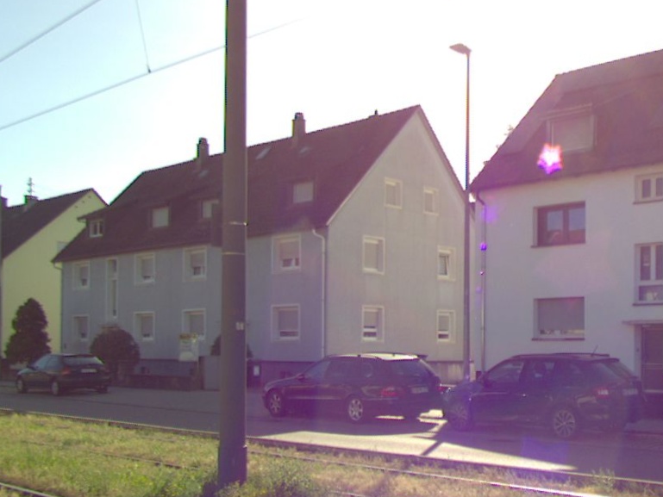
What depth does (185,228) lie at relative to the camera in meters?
42.8

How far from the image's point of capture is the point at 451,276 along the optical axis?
39.2 meters

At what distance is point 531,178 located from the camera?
26.5 meters

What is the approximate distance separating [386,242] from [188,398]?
38.3 feet

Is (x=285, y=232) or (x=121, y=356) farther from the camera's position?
(x=121, y=356)

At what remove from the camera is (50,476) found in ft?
33.6

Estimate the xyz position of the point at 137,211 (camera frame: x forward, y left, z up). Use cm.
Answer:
(4960, 1039, 188)

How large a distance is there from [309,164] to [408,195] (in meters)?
5.14

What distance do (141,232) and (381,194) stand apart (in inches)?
600

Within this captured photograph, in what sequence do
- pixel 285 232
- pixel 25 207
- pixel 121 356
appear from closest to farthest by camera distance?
pixel 285 232 < pixel 121 356 < pixel 25 207

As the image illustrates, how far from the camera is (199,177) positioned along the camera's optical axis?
158ft

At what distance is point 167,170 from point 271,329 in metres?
19.1

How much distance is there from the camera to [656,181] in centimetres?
2400

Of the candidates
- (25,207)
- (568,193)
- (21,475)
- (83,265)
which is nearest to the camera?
(21,475)

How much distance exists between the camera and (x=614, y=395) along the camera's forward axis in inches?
554

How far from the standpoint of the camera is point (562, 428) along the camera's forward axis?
14.3m

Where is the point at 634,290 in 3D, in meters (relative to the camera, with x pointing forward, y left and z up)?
(23.85, -8.73, -1.13)

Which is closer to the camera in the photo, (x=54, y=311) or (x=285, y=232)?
(x=285, y=232)

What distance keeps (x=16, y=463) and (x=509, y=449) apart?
7.14 meters

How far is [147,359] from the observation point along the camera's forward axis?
43.4m

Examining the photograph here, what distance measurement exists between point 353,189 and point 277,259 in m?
4.57

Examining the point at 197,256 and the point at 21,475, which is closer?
the point at 21,475

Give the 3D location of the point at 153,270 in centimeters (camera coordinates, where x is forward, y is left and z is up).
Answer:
(4349, 845, -109)
